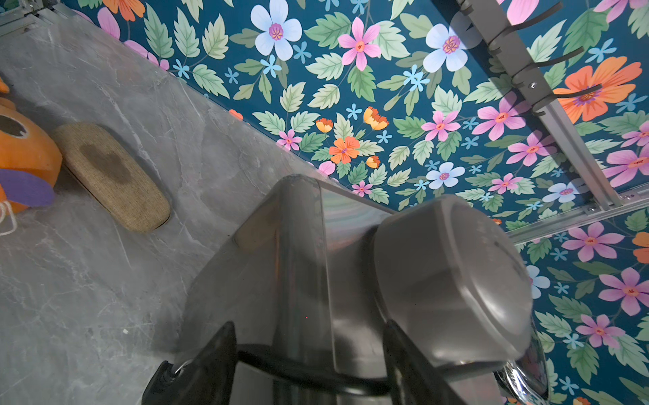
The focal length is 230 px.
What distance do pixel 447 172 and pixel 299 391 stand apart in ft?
2.084

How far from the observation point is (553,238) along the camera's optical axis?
2.097ft

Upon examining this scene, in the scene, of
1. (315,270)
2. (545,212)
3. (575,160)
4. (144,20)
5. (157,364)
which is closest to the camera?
(315,270)

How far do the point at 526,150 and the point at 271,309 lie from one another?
0.666m

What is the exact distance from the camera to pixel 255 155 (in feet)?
1.560

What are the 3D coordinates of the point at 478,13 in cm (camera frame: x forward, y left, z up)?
(33.7, -24.6, 26.5)

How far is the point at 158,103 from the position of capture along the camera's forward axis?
0.398 m

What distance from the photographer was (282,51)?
1.418 ft

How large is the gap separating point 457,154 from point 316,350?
23.48 inches

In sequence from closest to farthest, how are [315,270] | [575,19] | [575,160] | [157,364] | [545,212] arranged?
[315,270] < [157,364] < [575,19] < [575,160] < [545,212]

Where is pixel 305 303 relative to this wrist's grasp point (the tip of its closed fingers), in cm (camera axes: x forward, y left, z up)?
(0.5, 0.4, 0.9)

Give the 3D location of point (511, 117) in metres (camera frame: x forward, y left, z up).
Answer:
(0.463, -0.405, 0.166)

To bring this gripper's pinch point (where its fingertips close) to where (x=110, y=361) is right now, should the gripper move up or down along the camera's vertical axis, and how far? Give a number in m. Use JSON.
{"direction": "down", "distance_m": 0.106}

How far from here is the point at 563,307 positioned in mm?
581

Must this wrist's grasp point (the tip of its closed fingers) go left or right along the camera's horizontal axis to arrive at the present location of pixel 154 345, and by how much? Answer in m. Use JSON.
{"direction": "left", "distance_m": 0.185}

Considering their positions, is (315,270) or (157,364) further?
(157,364)

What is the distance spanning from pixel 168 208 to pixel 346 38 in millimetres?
394

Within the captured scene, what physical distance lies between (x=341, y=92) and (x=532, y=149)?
1.471ft

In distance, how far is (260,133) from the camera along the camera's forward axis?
1.692ft

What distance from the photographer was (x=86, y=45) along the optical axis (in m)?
0.368

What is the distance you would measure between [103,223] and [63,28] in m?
0.322

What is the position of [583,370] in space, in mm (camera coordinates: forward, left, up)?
(526, -625, -361)

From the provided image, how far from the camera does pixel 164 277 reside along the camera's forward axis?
0.297 metres

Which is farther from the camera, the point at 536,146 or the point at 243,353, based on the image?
the point at 536,146

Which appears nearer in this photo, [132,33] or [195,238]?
[195,238]

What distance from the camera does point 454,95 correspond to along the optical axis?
44.8cm

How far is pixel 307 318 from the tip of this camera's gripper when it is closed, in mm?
6
